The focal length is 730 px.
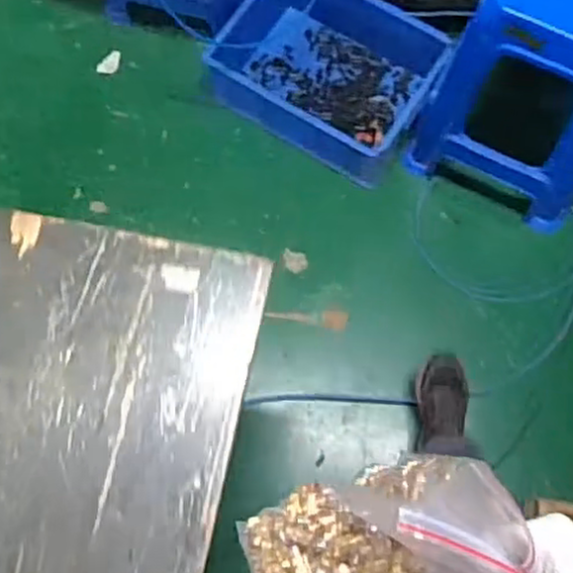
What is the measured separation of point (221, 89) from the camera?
5.783ft

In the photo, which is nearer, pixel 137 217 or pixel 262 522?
pixel 262 522

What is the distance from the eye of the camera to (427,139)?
176.9cm

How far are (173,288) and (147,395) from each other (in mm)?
132

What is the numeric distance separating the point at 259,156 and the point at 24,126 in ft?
1.871

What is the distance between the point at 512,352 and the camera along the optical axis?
1617 millimetres

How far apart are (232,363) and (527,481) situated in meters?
0.935

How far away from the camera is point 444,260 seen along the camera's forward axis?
1.715 metres

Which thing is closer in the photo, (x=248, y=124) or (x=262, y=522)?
(x=262, y=522)

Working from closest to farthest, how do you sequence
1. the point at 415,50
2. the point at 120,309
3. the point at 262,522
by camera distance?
the point at 262,522 → the point at 120,309 → the point at 415,50

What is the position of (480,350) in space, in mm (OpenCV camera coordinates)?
(432, 144, 1615)

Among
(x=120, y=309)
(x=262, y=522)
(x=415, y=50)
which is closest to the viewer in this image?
(x=262, y=522)

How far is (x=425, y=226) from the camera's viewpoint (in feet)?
5.775

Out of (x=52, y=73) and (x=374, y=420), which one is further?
(x=52, y=73)

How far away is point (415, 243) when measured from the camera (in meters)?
1.742

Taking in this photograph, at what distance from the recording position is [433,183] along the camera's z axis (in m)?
1.811

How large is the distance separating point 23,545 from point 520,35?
1147 mm

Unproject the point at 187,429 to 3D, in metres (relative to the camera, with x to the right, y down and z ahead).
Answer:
(-0.114, 0.166, 0.841)

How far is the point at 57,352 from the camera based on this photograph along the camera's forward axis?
2.859ft

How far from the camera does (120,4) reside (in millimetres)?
1895

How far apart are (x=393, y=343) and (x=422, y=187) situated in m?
0.416

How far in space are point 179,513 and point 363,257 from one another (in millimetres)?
1031

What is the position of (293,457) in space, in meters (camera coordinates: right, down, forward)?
(0.016, 0.381, 1.610)
